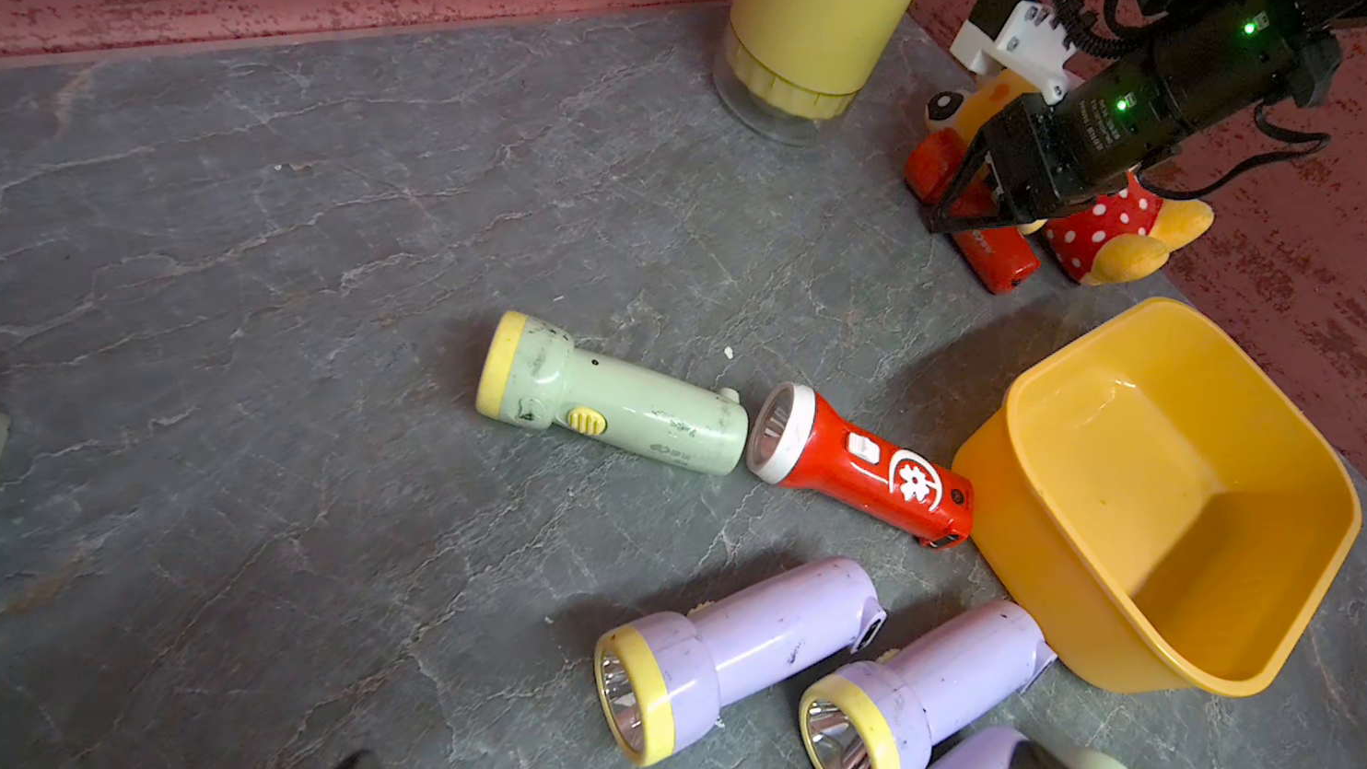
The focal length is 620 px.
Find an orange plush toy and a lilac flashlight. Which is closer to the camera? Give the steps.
Orange plush toy: at (1110, 243), depth ≈ 46.1 cm
Lilac flashlight: at (674, 666), depth ≈ 21.6 cm
Comparison: 21.6 < 46.1
Closer: lilac flashlight
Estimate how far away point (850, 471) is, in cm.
29.5
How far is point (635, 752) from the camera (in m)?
0.224
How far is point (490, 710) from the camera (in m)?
0.233
